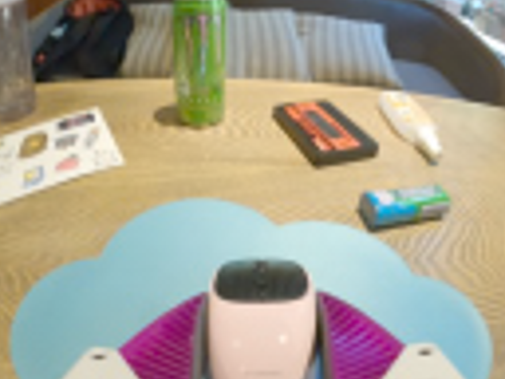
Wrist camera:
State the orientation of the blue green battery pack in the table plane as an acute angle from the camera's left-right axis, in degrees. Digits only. 8
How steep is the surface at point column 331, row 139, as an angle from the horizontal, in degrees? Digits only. 0
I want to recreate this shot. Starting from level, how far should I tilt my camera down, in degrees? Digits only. 39
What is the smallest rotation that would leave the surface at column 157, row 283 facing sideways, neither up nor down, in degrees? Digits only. 89
